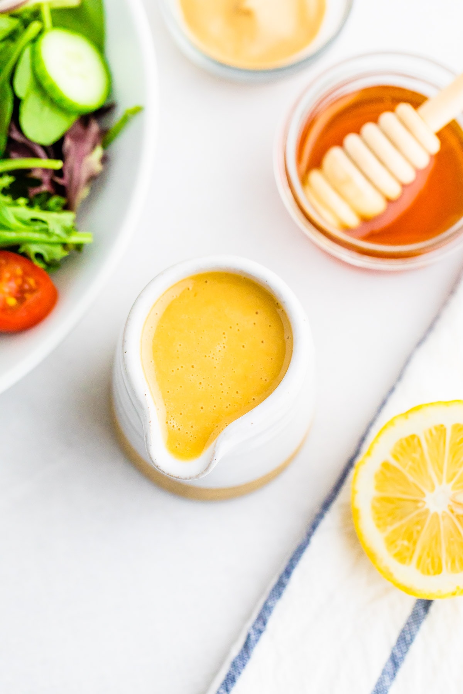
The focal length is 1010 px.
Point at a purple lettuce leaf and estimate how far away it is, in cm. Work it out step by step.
Location: (81, 159)
Edges: (73, 210), (89, 116)
Span in the image = √((89 - 73)² + (210 - 116)²) = 95 px
Physical span ≈ 4.0 cm
Depth = focal length · physical span / span in the image = 1010 · 4.0 / 95 = 42.5 cm
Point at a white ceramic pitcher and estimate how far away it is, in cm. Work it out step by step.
Location: (244, 434)
Edges: (211, 497), (225, 255)
Span in the image = √((225 - 211)² + (497 - 255)²) = 242 px
Physical span ≈ 8.6 cm
Depth = focal length · physical span / span in the image = 1010 · 8.6 / 242 = 35.9 cm
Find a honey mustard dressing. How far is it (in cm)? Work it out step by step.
Location: (212, 355)
Edges: (172, 454), (244, 277)
Span in the image = √((244 - 172)² + (454 - 277)²) = 191 px
Physical span ≈ 6.9 cm
Depth = focal length · physical span / span in the image = 1010 · 6.9 / 191 = 36.5 cm
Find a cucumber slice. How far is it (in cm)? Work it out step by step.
Location: (71, 71)
Edges: (44, 33), (98, 107)
Span in the image = √((98 - 44)² + (107 - 33)²) = 92 px
Physical span ≈ 3.7 cm
Depth = focal length · physical span / span in the image = 1010 · 3.7 / 92 = 40.6 cm
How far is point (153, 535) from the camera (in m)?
0.422
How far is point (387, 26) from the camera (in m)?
0.468
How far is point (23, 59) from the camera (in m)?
0.407
